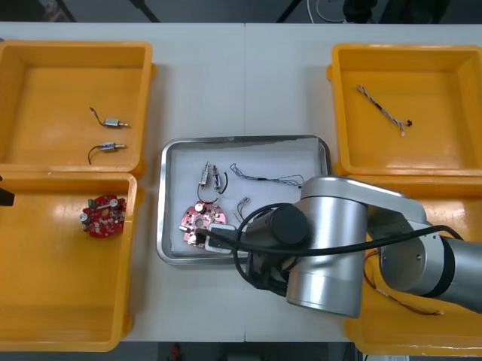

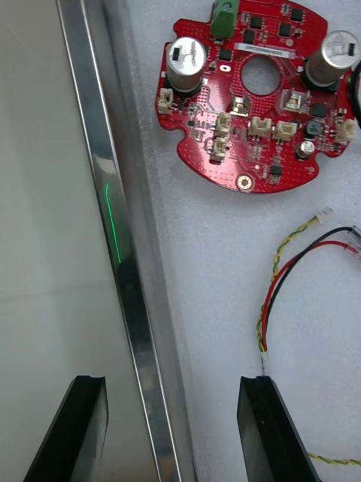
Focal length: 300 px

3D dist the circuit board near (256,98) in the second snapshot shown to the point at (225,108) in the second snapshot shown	15 mm
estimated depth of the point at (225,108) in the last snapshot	133 mm
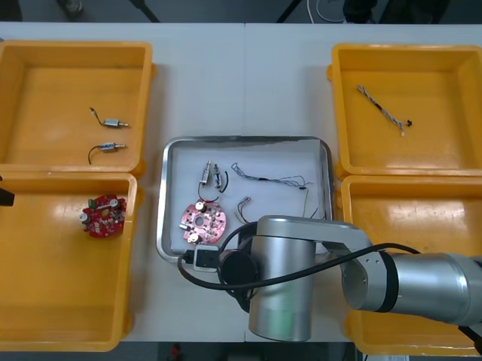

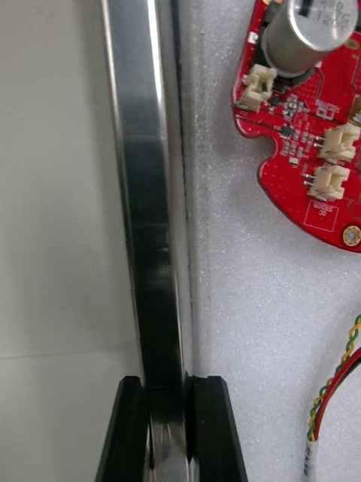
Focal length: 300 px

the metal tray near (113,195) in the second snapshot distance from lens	125 mm
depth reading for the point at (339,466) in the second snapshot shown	172 mm
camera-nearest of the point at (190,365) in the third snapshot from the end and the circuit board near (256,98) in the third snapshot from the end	the circuit board near (256,98) in the third snapshot from the end
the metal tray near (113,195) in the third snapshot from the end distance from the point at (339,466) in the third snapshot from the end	200 mm
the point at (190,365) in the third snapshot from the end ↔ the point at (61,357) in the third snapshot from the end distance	74 mm
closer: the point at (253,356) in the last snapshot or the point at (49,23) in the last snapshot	the point at (49,23) in the last snapshot
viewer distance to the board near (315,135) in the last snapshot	81 mm
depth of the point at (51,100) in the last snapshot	89 mm
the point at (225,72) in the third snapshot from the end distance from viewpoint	133 mm
